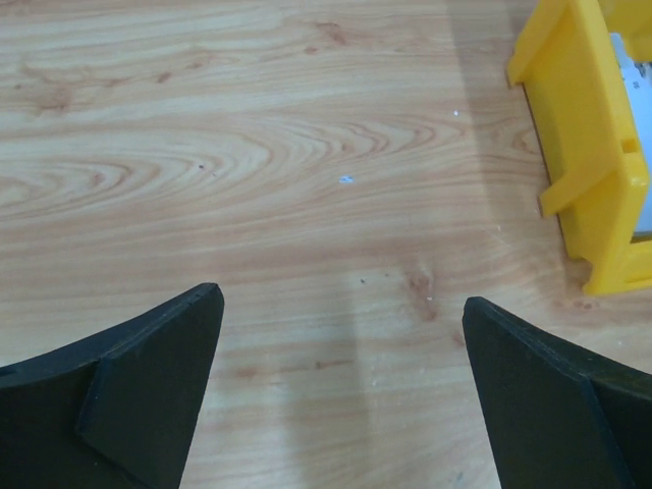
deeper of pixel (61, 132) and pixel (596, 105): Pixel (61, 132)
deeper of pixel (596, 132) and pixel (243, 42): Pixel (243, 42)
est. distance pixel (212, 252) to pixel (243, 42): 14.2 cm
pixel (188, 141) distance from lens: 26.8 cm
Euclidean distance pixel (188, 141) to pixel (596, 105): 21.9 cm
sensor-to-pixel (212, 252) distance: 24.8 cm
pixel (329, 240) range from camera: 24.9 cm
